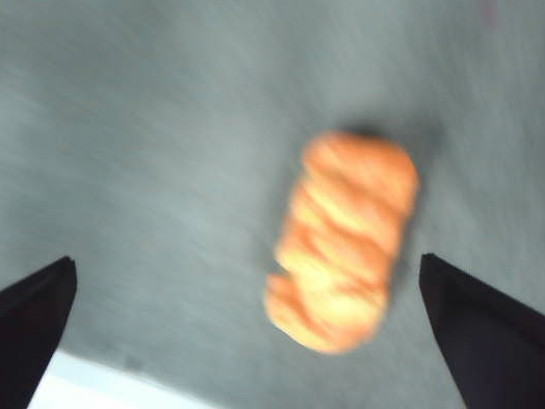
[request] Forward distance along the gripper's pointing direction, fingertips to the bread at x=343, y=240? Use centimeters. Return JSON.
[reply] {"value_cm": 9.5}
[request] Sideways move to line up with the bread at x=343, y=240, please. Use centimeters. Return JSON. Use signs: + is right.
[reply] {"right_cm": 4.6}
